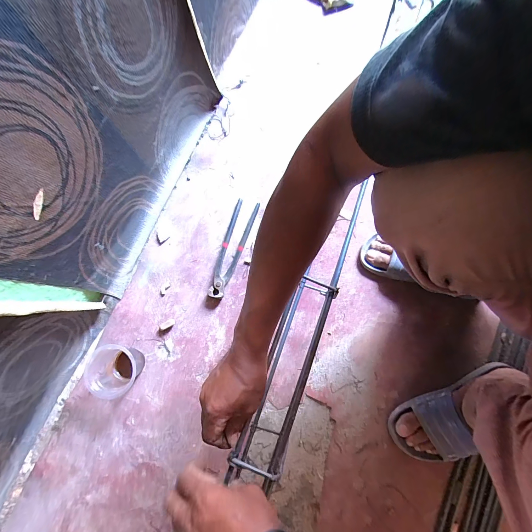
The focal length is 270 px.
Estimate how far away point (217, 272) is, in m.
0.55
